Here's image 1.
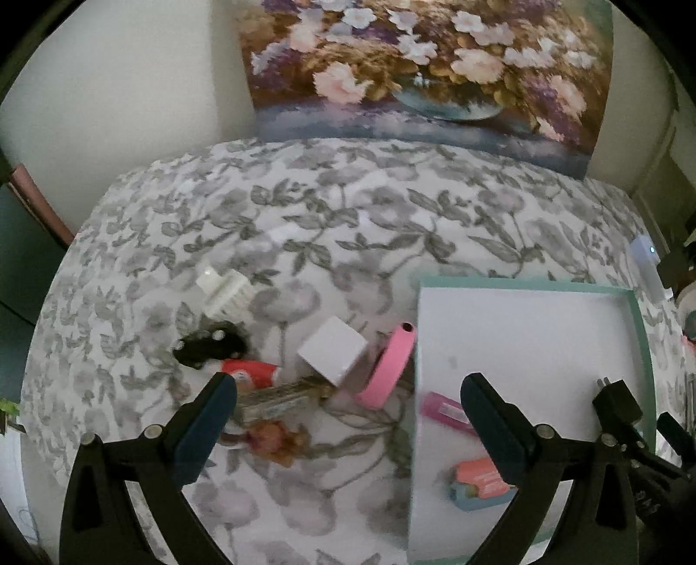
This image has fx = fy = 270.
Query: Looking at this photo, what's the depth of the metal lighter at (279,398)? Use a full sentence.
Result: Seen from the camera, the metal lighter at (279,398) lies at a depth of 15.8 cm.
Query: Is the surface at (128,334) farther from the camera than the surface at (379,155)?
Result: No
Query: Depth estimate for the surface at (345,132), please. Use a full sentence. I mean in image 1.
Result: Relative to the camera, the surface at (345,132) sits at a depth of 36.3 cm.
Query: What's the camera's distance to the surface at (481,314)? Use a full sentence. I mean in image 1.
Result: The surface at (481,314) sits 21.6 cm from the camera.
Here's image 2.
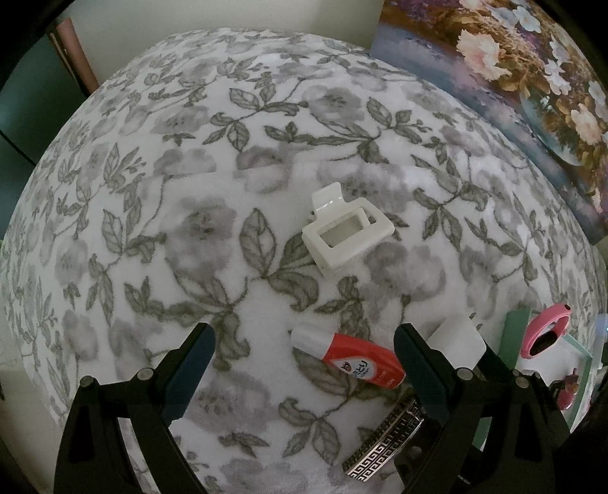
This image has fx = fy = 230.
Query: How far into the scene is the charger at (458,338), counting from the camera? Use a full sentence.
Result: The z-distance from the camera to the charger at (458,338) is 12.4 cm.
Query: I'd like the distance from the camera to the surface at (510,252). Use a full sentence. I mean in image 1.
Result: In camera coordinates, the surface at (510,252) has a depth of 24.7 cm.
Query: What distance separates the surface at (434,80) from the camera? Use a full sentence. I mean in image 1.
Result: The surface at (434,80) is at a depth of 26.7 cm.
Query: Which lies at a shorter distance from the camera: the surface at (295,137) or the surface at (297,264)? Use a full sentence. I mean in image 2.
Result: Of the surface at (297,264) and the surface at (295,137), the one nearer the lens is the surface at (297,264).
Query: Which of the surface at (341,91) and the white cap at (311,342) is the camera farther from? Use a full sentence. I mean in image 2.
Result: Of the surface at (341,91) and the white cap at (311,342), the one with the larger depth is the surface at (341,91).
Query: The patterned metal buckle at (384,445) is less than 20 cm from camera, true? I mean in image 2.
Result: Yes
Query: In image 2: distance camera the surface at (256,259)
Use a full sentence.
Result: The surface at (256,259) is at a depth of 15.8 cm.
